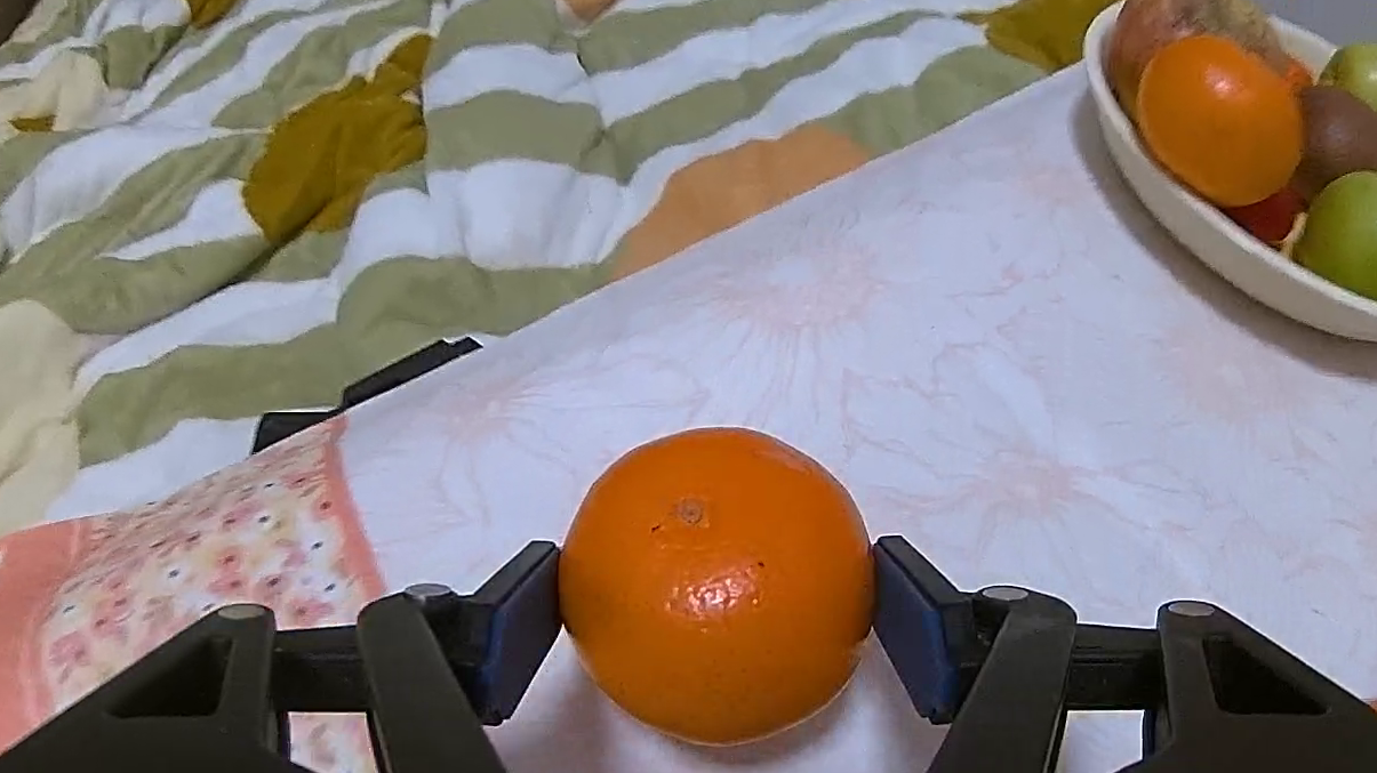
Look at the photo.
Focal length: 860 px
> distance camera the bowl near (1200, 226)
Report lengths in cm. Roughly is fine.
I'd estimate 24 cm.
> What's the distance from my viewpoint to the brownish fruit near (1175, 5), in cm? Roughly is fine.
The camera is 26 cm from the brownish fruit near (1175, 5).
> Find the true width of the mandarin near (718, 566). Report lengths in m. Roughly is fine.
Best guess: 0.05 m.
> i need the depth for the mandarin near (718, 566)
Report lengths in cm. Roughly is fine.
I'd estimate 13 cm.
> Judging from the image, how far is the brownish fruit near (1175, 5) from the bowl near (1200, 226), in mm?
Straight line: 89 mm.
